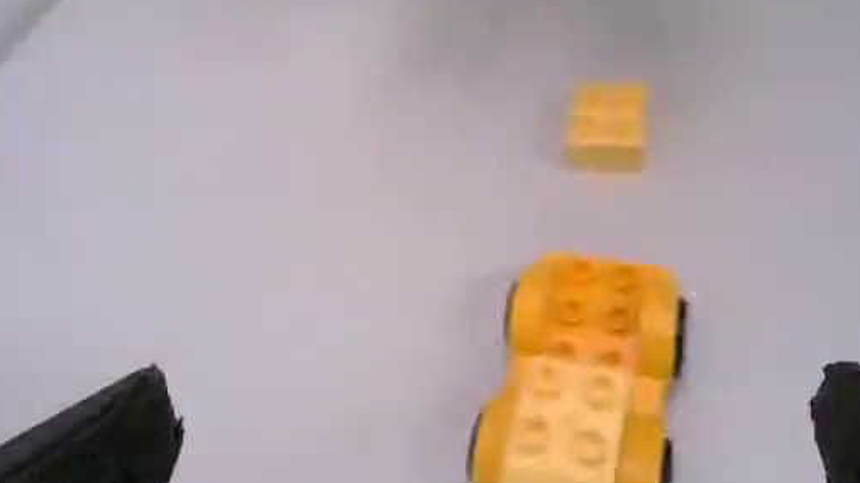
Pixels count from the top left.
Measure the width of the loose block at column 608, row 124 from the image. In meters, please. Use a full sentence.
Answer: The real-world width of the loose block at column 608, row 124 is close to 0.035 m.
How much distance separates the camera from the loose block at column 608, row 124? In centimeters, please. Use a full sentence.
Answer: Measured from the camera, the loose block at column 608, row 124 is 28.1 cm away.
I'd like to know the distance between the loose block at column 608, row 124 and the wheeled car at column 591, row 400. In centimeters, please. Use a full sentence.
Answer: The straight-line distance between the loose block at column 608, row 124 and the wheeled car at column 591, row 400 is 12.4 cm.
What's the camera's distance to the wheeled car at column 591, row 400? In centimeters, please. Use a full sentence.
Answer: Seen from the camera, the wheeled car at column 591, row 400 lies at a depth of 19.4 cm.
